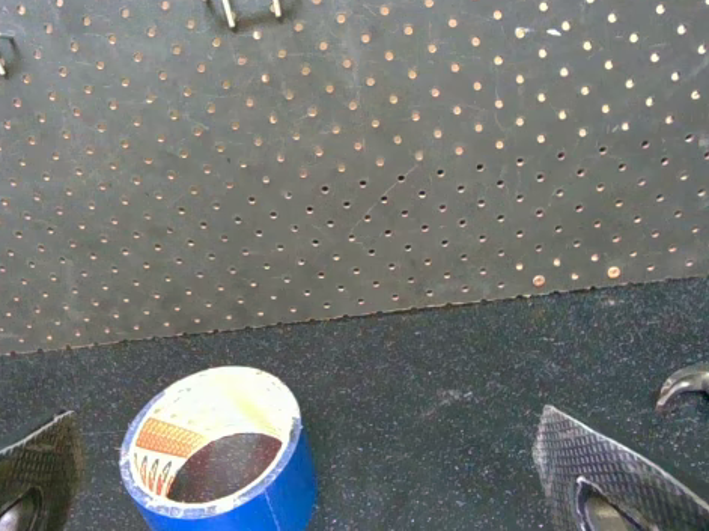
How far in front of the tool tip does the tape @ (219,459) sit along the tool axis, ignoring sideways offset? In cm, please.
11.9 cm
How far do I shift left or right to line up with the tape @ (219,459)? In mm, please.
Left 54 mm
